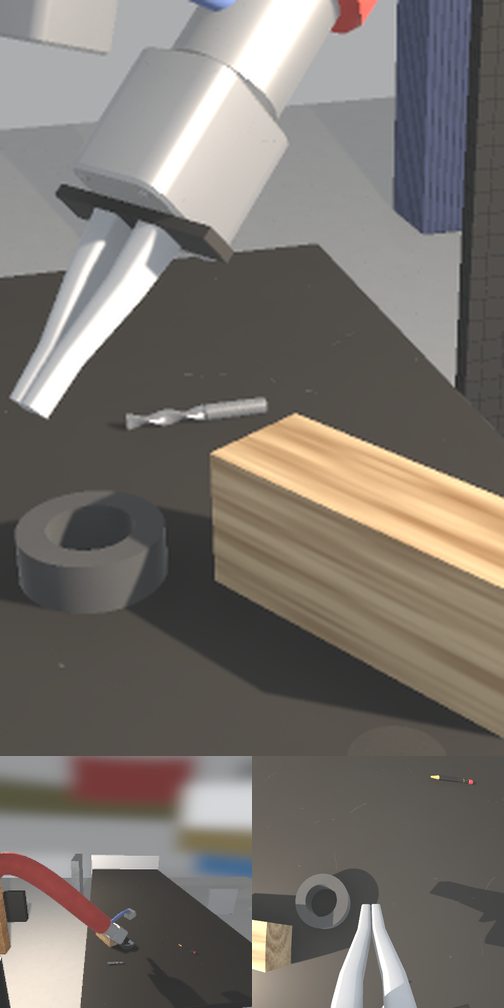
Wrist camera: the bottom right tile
1. The pencil at <452, 779> is how far from the camera? Answer in centimeters. Number only.
23.7
2. What depth does the camera see the spot at pixel <392, 778> at? Answer in centimeters. Number only.
23.7
3. How much farther off is the spot at pixel <502, 804> than the spot at pixel <414, 963>? Answer in centimeters. Number only.
7.7
4. Where along the depth axis is the spot at pixel <263, 858>, counting from the camera? Answer in centimeters. Number only.
18.9
5. please estimate depth for the spot at pixel <471, 837>
Answer in centimeters. Number only.
21.2
